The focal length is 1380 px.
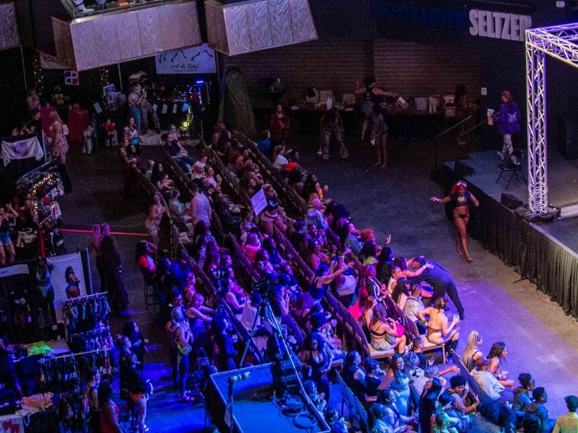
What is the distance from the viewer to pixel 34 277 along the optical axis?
51.2ft

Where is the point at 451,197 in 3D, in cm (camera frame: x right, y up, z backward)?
(233, 28, -1986)

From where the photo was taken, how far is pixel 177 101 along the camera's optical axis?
2481 centimetres

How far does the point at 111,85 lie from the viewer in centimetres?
2506

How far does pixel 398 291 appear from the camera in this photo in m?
16.1

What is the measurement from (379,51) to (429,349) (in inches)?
451

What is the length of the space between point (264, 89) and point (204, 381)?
12099 mm

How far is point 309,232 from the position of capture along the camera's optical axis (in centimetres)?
1755

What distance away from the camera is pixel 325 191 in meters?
19.7

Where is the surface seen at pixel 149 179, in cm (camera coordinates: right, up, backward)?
(-207, 55, -2052)

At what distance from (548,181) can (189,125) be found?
7088 millimetres

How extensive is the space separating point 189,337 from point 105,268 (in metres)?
2.79

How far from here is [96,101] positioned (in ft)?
83.5

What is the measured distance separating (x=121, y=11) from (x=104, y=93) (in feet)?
6.50

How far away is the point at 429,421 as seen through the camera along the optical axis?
1354 centimetres

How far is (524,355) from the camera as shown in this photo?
1645 cm

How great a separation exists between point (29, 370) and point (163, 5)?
10.1 meters

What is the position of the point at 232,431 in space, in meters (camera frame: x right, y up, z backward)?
(-0.57, -2.15, -13.93)
